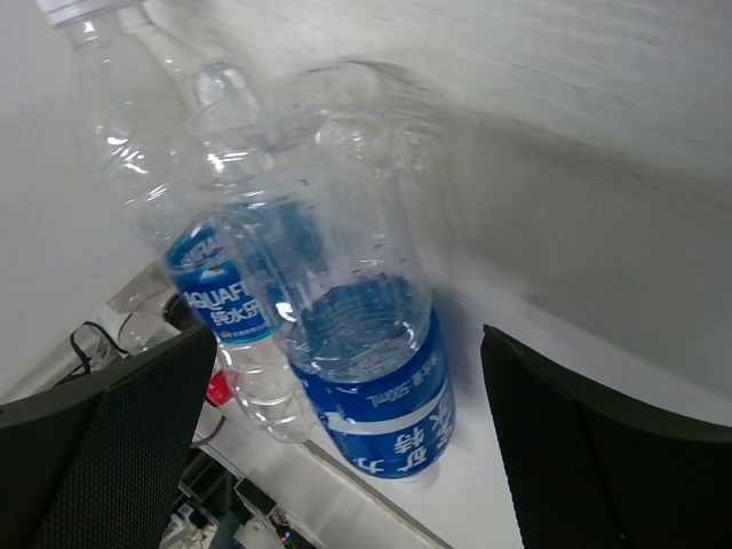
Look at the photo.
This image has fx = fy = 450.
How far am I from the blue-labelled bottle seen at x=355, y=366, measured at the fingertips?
17 millimeters.
